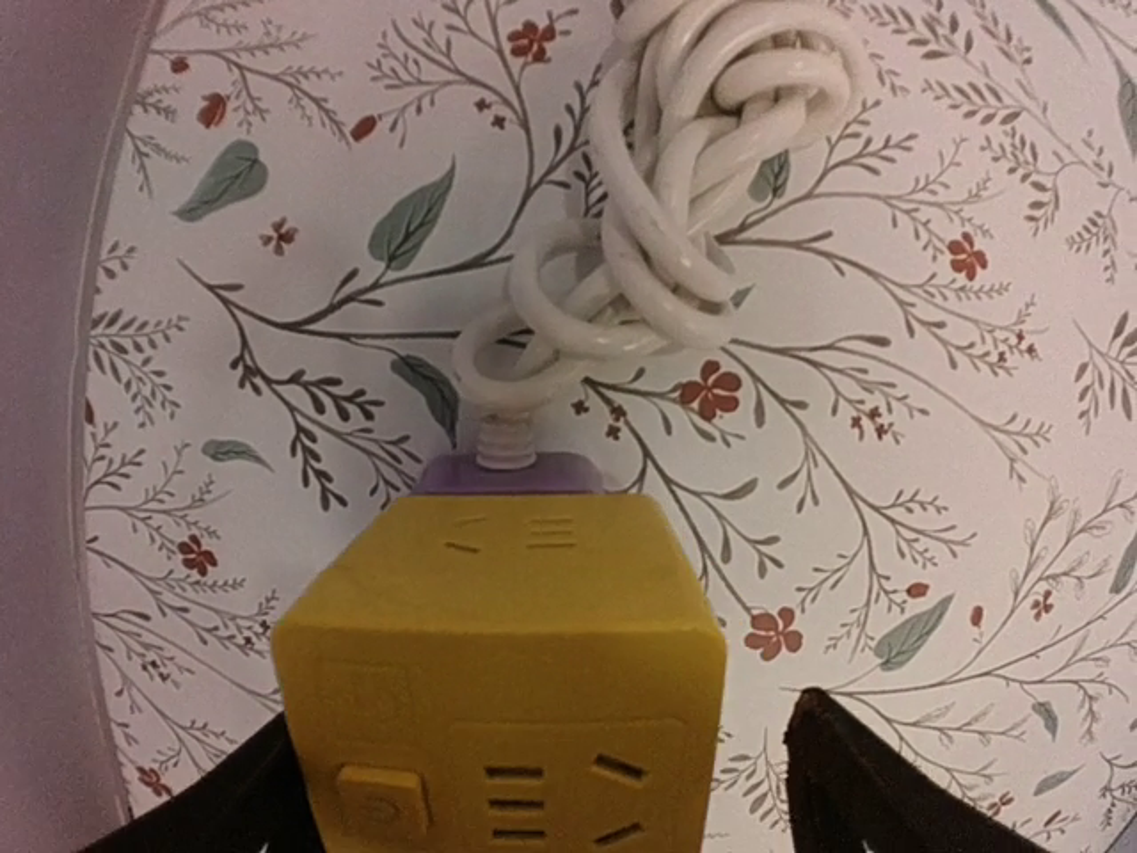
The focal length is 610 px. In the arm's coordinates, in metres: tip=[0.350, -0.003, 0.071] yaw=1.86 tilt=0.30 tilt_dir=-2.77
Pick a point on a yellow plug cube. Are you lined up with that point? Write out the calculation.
Yellow plug cube: pixel (503, 665)
Spot straight below the gripper: (565, 730)
Gap right in the image ≈ -0.008 m
Gap up in the image ≈ 0.026 m
Image right, in the arm's axes = (cos(yaw), sin(yaw)) = (cos(1.86), sin(1.86)) = (-0.285, 0.958)
Image up, in the arm's axes = (-sin(yaw), cos(yaw)) = (-0.958, -0.285)
Move = gap right * image right + gap up * image up = -0.008 * (-0.285, 0.958) + 0.026 * (-0.958, -0.285) = (-0.023, -0.015) m
New position = tip + move = (0.350, -0.003) + (-0.023, -0.015) = (0.327, -0.018) m
Distance to move = sqrt((-0.023)^2 + (-0.015)^2) = 0.027 m
Lined up (within 0.02 m)? 0.027 >= 0.02, so no
